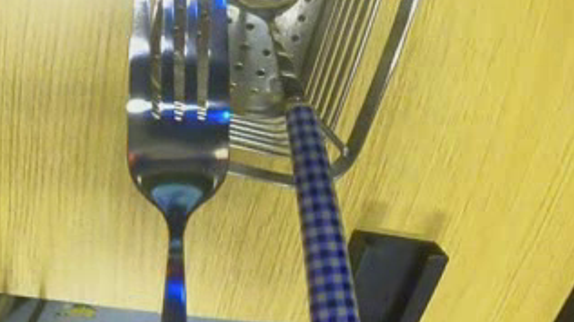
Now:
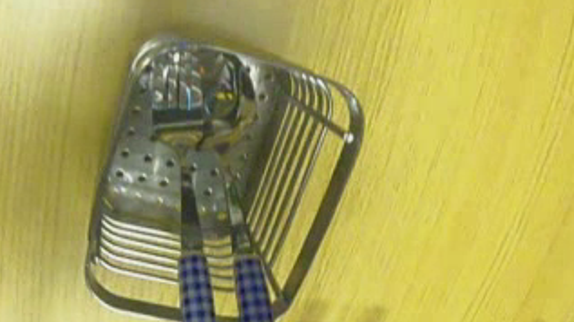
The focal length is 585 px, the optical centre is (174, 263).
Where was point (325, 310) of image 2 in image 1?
[383, 213]
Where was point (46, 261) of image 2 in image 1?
[89, 149]
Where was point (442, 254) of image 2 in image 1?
[503, 159]
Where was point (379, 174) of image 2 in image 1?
[436, 67]
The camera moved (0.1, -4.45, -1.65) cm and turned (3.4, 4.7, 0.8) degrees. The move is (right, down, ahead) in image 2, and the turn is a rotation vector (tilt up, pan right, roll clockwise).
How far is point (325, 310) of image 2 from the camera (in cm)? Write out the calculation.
In image 1: (383, 213)
Lens distortion: too large to triangulate
Depth by eye: about 32.7 cm
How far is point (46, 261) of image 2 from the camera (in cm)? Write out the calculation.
In image 1: (89, 149)
Lens distortion: too large to triangulate
Depth by eye: about 30.5 cm
